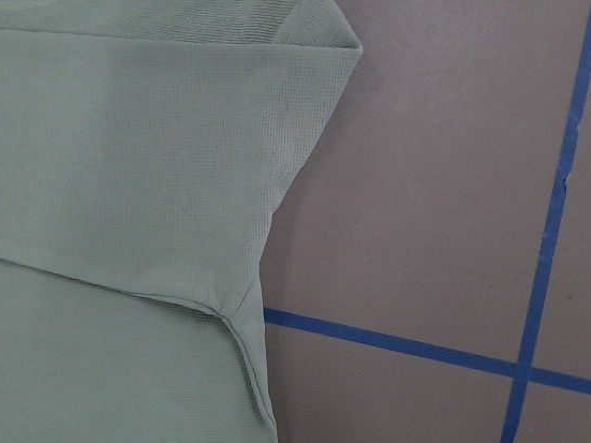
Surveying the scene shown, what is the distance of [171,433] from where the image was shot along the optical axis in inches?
12.99

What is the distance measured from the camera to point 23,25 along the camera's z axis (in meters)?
0.345

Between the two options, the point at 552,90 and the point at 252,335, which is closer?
the point at 252,335

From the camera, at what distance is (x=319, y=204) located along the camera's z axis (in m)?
0.344

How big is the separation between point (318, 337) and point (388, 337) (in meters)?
0.048

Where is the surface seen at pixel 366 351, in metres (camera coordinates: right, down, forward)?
(0.048, 0.089, 0.339)

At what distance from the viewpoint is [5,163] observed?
33.8 cm

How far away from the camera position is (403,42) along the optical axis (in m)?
0.349

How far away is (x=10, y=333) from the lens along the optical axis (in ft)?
1.082

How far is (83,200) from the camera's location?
0.337m

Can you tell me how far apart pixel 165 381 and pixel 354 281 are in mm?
144

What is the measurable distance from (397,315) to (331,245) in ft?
0.215

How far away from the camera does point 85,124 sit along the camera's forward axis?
13.40 inches

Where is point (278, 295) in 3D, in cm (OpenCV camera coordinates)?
(-1.2, 5.1, 34.1)

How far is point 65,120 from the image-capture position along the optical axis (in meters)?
0.340

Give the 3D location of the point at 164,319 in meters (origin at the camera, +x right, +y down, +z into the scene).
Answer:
(-0.088, 0.066, 0.333)

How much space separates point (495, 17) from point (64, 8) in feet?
0.994

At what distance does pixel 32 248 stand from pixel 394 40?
288 mm

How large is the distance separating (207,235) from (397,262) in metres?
0.131
